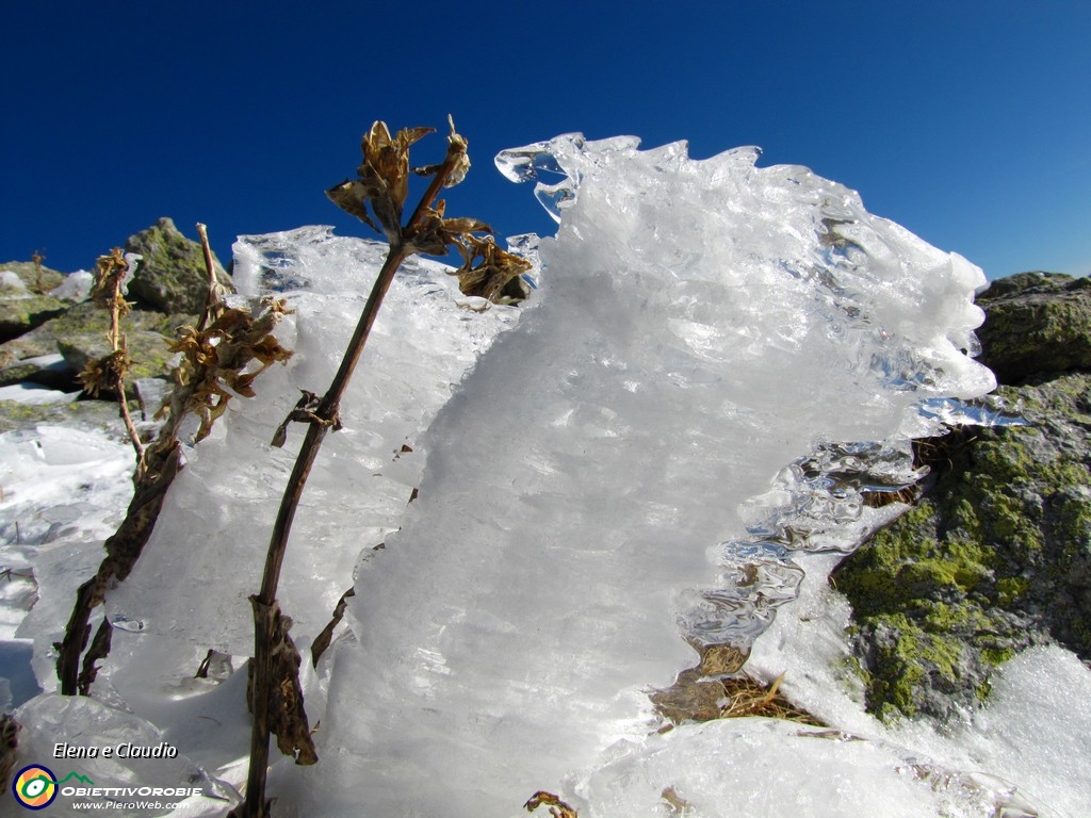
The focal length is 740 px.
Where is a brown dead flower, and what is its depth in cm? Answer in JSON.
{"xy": [227, 359], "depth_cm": 53.0}
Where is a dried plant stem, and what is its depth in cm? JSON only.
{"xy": [133, 523], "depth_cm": 54.6}
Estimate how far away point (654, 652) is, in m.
0.497
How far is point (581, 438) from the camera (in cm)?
48.5
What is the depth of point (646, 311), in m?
0.470
